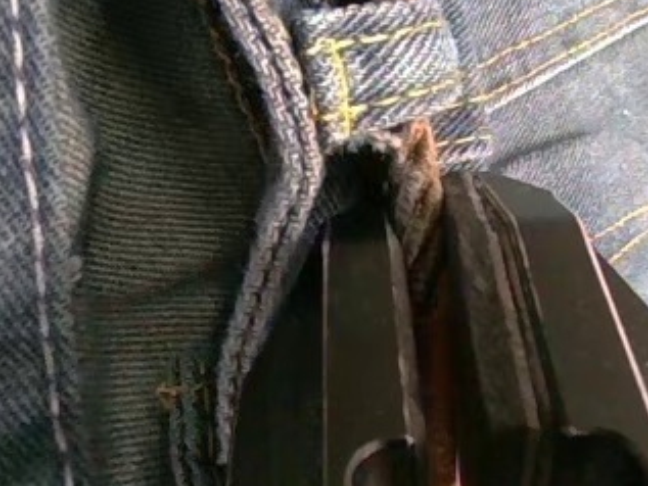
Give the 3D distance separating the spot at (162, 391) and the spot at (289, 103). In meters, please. 0.033
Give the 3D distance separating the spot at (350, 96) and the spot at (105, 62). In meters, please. 0.026
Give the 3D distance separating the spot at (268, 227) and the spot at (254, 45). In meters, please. 0.018
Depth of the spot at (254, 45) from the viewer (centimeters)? 7.7
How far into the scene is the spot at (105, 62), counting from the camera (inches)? 3.3
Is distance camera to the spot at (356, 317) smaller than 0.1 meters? Yes.
